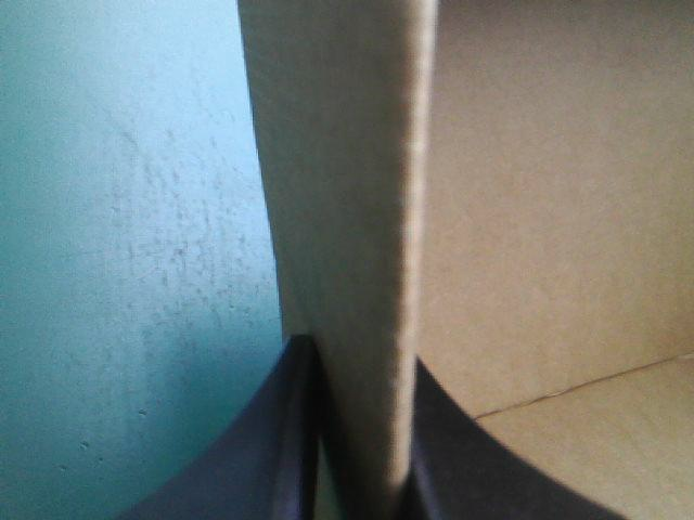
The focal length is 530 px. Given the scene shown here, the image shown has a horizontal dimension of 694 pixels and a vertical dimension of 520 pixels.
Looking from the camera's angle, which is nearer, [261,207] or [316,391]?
[316,391]

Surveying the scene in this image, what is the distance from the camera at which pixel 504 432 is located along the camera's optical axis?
0.679ft

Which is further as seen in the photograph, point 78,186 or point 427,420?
point 78,186

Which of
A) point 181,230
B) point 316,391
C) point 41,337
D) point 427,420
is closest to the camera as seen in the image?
point 427,420

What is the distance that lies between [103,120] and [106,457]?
20.8 cm

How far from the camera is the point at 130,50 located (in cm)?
38.4

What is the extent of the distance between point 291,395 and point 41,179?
30.1 centimetres

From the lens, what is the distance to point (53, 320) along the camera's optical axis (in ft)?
0.988

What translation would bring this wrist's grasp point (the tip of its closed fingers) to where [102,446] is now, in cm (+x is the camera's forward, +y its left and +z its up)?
(16.6, 12.8, -8.2)

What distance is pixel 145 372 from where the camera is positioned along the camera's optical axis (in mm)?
307

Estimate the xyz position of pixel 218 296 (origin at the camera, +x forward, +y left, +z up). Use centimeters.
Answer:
(33.9, 7.8, -4.0)

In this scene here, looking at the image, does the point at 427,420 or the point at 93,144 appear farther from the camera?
the point at 93,144

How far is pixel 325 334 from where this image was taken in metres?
0.098

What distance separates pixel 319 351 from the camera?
10.6 centimetres

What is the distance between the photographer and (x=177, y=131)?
0.373 metres

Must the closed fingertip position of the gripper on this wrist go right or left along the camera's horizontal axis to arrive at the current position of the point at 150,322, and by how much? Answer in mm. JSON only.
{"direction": "left", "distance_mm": 115}

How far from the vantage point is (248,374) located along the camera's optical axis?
327 millimetres

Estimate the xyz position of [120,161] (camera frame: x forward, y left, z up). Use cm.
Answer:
(35.0, 14.4, 4.6)

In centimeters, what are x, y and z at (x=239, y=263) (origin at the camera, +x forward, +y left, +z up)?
(35.2, 6.8, -2.0)

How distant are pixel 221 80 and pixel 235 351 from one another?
0.202 meters

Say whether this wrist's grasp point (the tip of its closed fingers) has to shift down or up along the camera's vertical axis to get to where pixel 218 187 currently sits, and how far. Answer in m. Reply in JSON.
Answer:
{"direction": "up", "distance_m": 0.063}

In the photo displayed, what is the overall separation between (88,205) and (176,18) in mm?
167

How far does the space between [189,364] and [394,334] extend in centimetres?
27.3

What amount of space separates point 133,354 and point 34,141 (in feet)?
0.484

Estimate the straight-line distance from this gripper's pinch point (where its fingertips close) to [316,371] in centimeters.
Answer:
1.9

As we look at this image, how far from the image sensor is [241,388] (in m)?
0.322

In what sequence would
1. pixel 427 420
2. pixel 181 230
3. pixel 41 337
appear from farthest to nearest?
pixel 181 230
pixel 41 337
pixel 427 420
